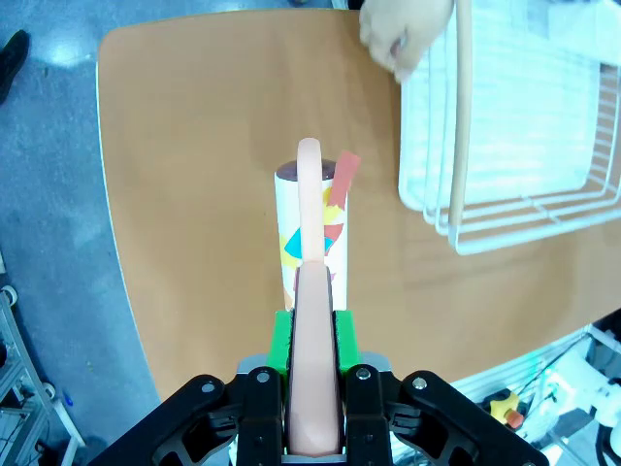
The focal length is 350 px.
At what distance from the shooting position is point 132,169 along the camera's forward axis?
0.38 metres

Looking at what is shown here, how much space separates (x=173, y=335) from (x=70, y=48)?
1188mm

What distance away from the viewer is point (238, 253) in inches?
16.92

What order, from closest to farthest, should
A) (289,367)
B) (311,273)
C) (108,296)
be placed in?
(289,367), (311,273), (108,296)

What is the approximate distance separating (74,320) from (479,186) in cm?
146.2

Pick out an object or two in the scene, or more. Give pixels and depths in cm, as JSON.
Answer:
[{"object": "basket", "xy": [524, 116], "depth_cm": 45.6}, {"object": "lint roller", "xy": [311, 228], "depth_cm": 15.3}]

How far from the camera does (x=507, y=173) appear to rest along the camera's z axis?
47.7 centimetres

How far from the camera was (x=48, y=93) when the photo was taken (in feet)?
3.15

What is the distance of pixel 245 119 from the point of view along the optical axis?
0.39 metres

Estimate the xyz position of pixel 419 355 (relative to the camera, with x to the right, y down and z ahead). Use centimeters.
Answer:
(17.8, 18.9, 52.8)

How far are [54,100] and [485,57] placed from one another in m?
1.33

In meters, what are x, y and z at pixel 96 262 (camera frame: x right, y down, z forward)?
(-0.800, 0.090, 1.156)

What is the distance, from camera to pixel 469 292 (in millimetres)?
518

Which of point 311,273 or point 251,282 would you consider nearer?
point 311,273

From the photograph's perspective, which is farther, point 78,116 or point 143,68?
point 78,116

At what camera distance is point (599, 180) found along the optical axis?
0.52m

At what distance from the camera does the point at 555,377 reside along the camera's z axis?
0.74 metres

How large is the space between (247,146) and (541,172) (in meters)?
0.47
